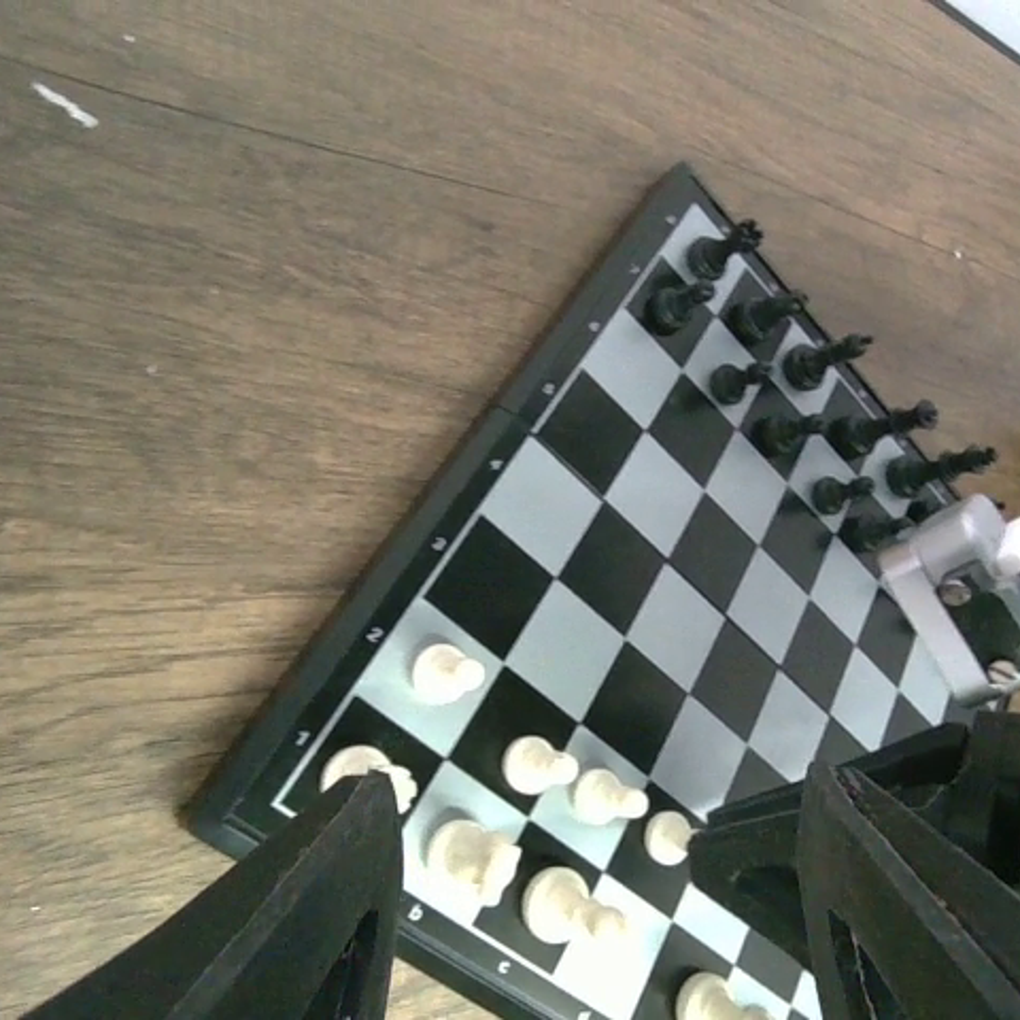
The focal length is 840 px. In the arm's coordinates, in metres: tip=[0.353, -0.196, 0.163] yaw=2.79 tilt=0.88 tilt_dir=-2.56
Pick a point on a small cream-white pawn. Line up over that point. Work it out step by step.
Small cream-white pawn: pixel (472, 855)
Going straight down, the gripper lands at: (280, 766)
Offset right in the image ~ 0.046 m
Offset up in the image ~ -0.023 m
Image right, in the arm's axes = (cos(yaw), sin(yaw)) = (cos(2.79), sin(2.79)) = (-0.939, 0.344)
Image up, in the arm's axes = (-sin(yaw), cos(yaw)) = (-0.344, -0.939)
Move = offset right * image right + offset up * image up = 0.046 * (-0.939, 0.344) + (-0.023) * (-0.344, -0.939) = (-0.035, 0.037) m
Target = tip + move = (0.353, -0.196) + (-0.035, 0.037) = (0.318, -0.159) m
Distance to move = sqrt((-0.035)**2 + 0.037**2) = 0.051 m
Lined up to begin with (within 0.02 m)? 0.051 >= 0.02, so no
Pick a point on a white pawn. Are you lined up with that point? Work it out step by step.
White pawn: pixel (534, 766)
Going straight down, the gripper lands at: (280, 766)
Offset right in the image ~ 0.068 m
Offset up in the image ~ -0.002 m
Image right, in the arm's axes = (cos(yaw), sin(yaw)) = (cos(2.79), sin(2.79)) = (-0.939, 0.344)
Image up, in the arm's axes = (-sin(yaw), cos(yaw)) = (-0.344, -0.939)
Move = offset right * image right + offset up * image up = 0.068 * (-0.939, 0.344) + (-0.002) * (-0.344, -0.939) = (-0.063, 0.025) m
Target = tip + move = (0.353, -0.196) + (-0.063, 0.025) = (0.290, -0.171) m
Distance to move = sqrt((-0.063)**2 + 0.025**2) = 0.068 m
Lined up (within 0.02 m)? 0.068 >= 0.02, so no
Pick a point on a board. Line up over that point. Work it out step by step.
Board: pixel (657, 604)
Going straight down, the gripper lands at: (280, 766)
Offset right in the image ~ 0.119 m
Offset up in the image ~ 0.048 m
Image right, in the arm's axes = (cos(yaw), sin(yaw)) = (cos(2.79), sin(2.79)) = (-0.939, 0.344)
Image up, in the arm's axes = (-sin(yaw), cos(yaw)) = (-0.344, -0.939)
Move = offset right * image right + offset up * image up = 0.119 * (-0.939, 0.344) + 0.048 * (-0.344, -0.939) = (-0.128, -0.004) m
Target = tip + move = (0.353, -0.196) + (-0.128, -0.004) = (0.225, -0.200) m
Distance to move = sqrt((-0.128)**2 + (-0.004)**2) = 0.128 m
Lined up to begin with (within 0.02 m)? 0.128 >= 0.02, so no
